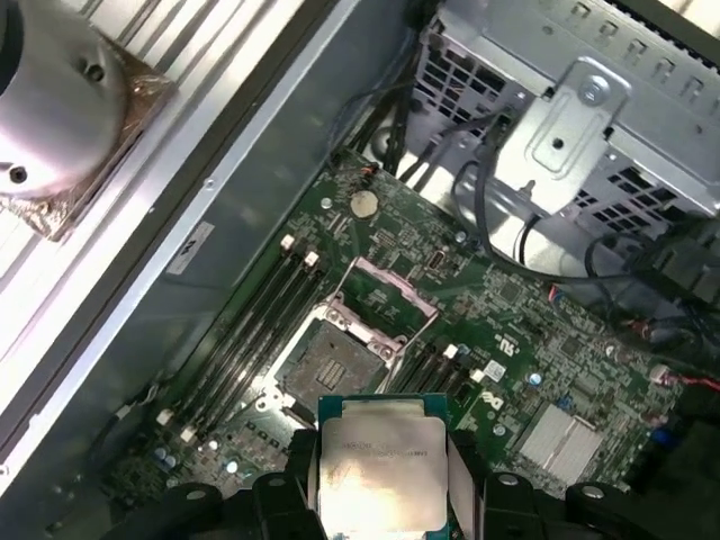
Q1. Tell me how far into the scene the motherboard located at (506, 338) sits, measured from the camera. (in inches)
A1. In camera coordinates, the motherboard located at (506, 338) has a depth of 12.6 inches.

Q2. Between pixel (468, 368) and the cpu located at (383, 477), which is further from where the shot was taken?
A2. Measured from the camera, the farther of the cpu located at (383, 477) and pixel (468, 368) is pixel (468, 368).

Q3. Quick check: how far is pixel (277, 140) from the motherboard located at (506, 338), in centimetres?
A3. Taking depth into account, pixel (277, 140) and the motherboard located at (506, 338) are 21.3 centimetres apart.

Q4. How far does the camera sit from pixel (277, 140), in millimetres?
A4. From the viewpoint of this photo, pixel (277, 140) is 208 millimetres away.

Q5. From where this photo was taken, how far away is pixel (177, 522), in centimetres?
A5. Along the camera's viewing axis, pixel (177, 522) is 9.4 centimetres out.

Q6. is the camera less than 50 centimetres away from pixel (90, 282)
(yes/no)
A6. Yes.

